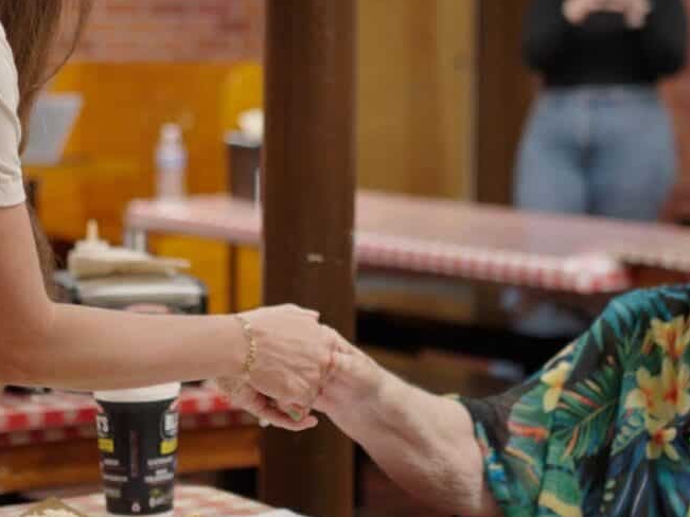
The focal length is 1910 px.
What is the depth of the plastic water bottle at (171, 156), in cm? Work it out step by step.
Edges: (170, 122), (170, 198)
True span ≈ 26.7 cm
Apparent span = 198 - 122 = 76 px
Distance from the camera = focal length · true span / apparent span = 1910 · 26.7 / 76 = 671.0 cm
